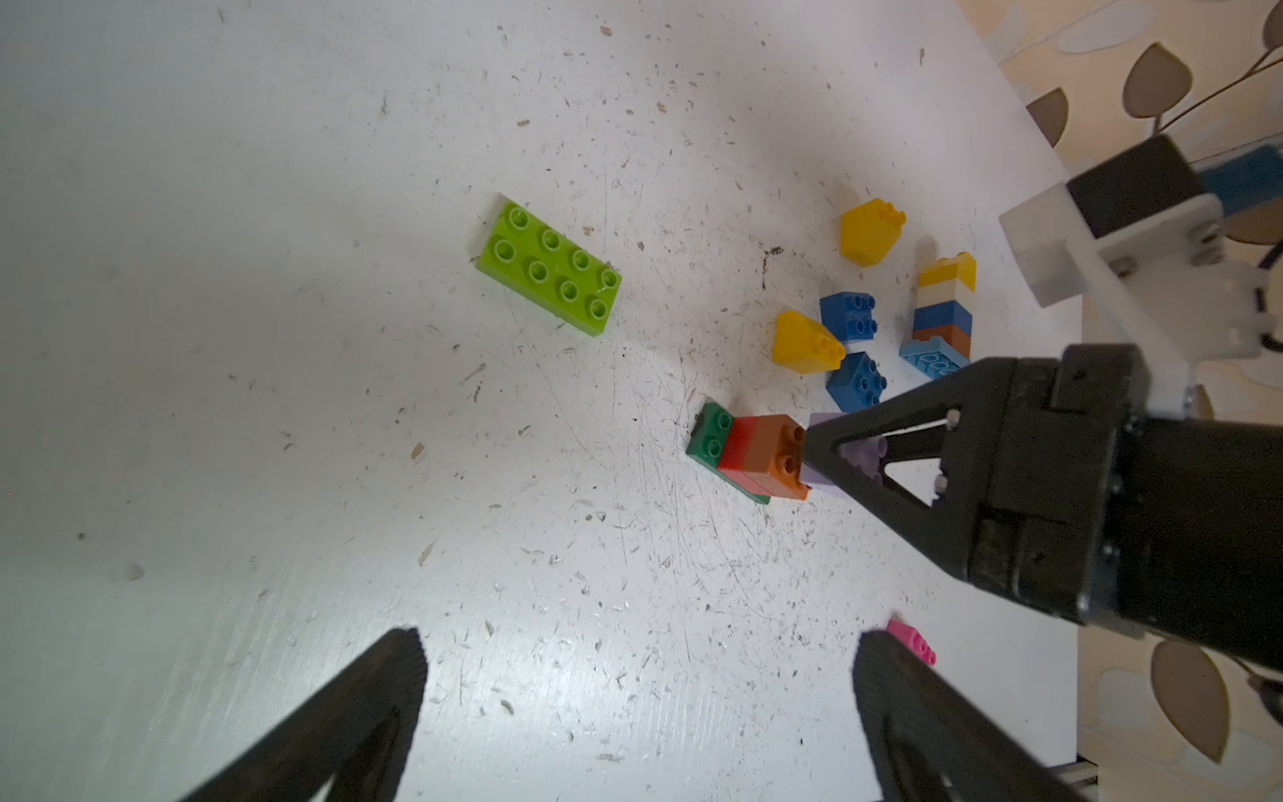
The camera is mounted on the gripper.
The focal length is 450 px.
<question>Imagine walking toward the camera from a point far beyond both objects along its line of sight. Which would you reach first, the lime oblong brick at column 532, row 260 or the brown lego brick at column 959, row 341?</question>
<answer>The brown lego brick</answer>
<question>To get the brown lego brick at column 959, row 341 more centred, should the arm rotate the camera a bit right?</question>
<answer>Yes</answer>
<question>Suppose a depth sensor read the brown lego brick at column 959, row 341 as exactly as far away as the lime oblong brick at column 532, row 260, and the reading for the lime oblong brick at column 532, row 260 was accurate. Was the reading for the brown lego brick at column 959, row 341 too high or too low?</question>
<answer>Too low</answer>
